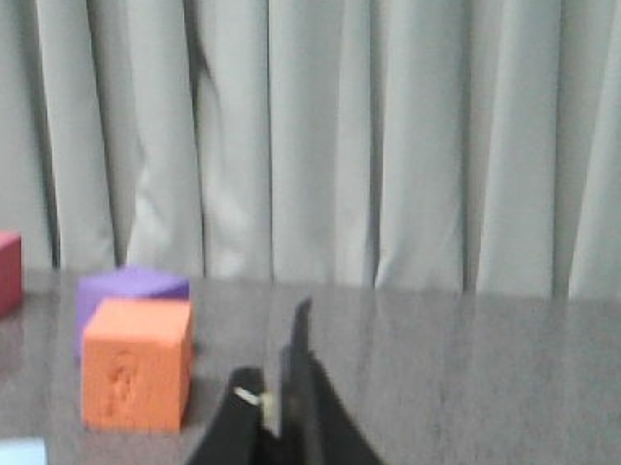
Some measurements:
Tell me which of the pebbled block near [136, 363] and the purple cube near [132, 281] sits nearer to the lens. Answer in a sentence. Between the pebbled block near [136, 363] and the purple cube near [132, 281], the one closer to the camera is the pebbled block.
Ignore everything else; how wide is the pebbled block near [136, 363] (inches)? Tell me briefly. The pebbled block near [136, 363] is roughly 2.5 inches across.
